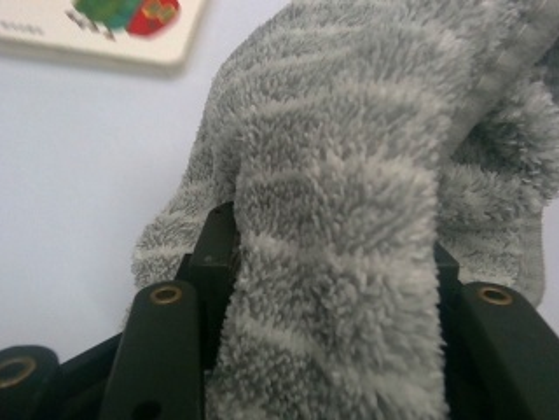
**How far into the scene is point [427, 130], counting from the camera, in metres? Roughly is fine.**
0.06 metres

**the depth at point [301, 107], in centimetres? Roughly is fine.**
7 centimetres

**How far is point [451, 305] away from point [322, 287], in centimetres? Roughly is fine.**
3 centimetres

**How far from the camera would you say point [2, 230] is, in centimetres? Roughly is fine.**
18 centimetres

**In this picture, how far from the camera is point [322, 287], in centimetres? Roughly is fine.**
6 centimetres

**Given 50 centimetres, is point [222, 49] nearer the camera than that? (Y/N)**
Y

